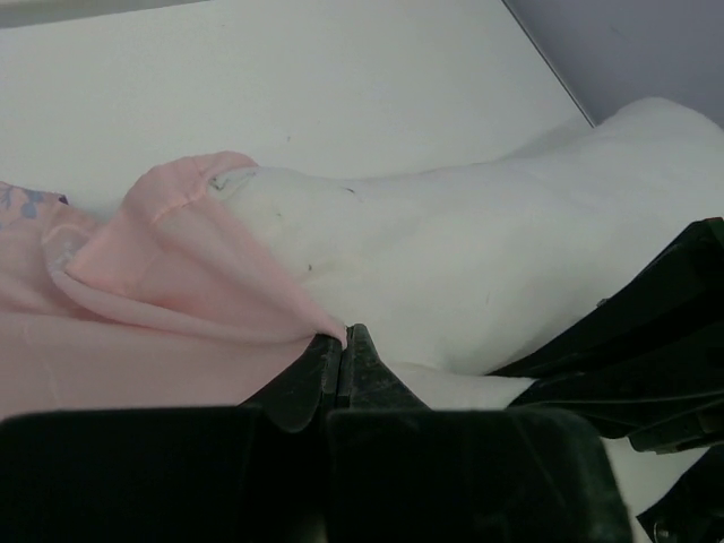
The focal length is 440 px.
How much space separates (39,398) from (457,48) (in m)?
0.621

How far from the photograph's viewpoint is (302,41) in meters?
0.520

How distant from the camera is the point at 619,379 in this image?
0.591 feet

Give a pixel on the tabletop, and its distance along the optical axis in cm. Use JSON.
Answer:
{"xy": [341, 92], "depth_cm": 51.5}

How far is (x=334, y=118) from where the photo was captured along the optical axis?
49.9cm

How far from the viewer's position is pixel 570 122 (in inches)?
25.44

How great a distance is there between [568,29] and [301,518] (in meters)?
0.817

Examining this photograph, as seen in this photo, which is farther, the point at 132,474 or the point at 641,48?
the point at 641,48

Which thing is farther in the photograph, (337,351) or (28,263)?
(28,263)

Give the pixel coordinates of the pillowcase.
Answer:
(171, 260)

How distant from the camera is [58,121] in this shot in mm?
392

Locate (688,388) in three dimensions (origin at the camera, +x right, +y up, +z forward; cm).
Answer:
(12.2, -4.2, 16.6)

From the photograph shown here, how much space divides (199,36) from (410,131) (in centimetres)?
25.4

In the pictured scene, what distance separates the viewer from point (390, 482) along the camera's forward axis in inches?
1.20

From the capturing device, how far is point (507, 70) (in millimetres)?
634

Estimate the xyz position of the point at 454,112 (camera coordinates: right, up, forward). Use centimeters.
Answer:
(11.5, 21.3, 56.8)

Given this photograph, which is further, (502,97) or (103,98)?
(502,97)

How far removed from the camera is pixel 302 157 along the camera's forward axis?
46.8 cm

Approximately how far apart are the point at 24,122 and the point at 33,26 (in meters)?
0.107
